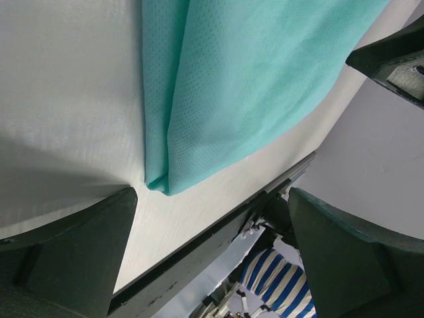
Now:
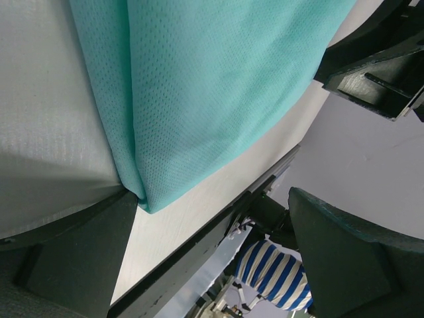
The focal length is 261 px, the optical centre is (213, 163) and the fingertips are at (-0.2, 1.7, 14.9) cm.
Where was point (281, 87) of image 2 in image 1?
[304, 87]
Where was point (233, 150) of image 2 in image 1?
[254, 142]
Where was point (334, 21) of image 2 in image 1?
[358, 29]
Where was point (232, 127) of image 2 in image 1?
[255, 119]
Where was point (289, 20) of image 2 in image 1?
[318, 23]
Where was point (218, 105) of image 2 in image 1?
[247, 93]
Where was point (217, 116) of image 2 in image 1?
[245, 103]
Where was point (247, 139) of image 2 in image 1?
[267, 134]
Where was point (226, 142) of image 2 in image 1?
[249, 133]
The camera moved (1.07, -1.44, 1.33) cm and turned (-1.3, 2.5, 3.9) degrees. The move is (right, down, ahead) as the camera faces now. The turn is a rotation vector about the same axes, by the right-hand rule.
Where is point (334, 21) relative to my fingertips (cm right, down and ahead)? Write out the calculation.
In image 1: (358, 29)
Lens distortion: small
Without the rotation = (358, 29) rotated by (1.3, -2.5, -3.9) degrees = (336, 15)
Parallax in y = 15 − 21 = -6 px, too small to triangulate
Depth by eye ≈ 17.3 cm
Right of the camera = (x − centre x) × depth / focal length = (334 − 213) × 17.3 / 261 = 8.0 cm
Down from the camera = (y − centre y) × depth / focal length = (21 − 163) × 17.3 / 261 = -9.4 cm
From the fingertips = (right, down, depth) − fingertips = (8.0, -9.4, 17.3) − (-0.2, 1.7, 14.9) = (8.2, -11.1, 2.4) cm
If I closed now, would that point be between the fingertips? no
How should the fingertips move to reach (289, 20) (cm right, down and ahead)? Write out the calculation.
In image 1: (318, 23)
Lens distortion: small
Without the rotation = (318, 23) rotated by (1.3, -2.5, -3.9) degrees = (296, 11)
Parallax in y = 11 − 20 = -9 px, too small to triangulate
Depth by eye ≈ 14.7 cm
Right of the camera = (x − centre x) × depth / focal length = (289 − 213) × 14.7 / 261 = 4.3 cm
Down from the camera = (y − centre y) × depth / focal length = (20 − 163) × 14.7 / 261 = -8.1 cm
From the fingertips = (right, down, depth) − fingertips = (4.3, -8.1, 14.7) − (-0.2, 1.7, 14.9) = (4.5, -9.8, -0.2) cm
If I closed now, would that point be between the fingertips? no
